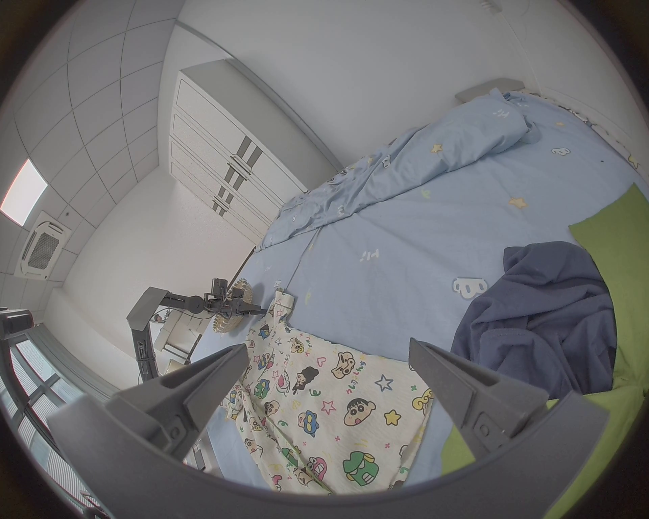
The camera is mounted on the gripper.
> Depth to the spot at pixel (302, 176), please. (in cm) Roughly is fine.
Estimated at 132 cm.
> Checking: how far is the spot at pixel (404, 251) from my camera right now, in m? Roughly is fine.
The spot at pixel (404, 251) sits about 0.34 m away.
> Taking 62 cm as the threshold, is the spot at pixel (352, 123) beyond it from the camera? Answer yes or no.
yes
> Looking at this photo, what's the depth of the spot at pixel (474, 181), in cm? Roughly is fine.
Depth: 29 cm.
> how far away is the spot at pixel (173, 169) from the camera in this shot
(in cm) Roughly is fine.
165 cm from the camera.
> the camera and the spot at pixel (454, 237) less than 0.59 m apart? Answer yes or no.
yes
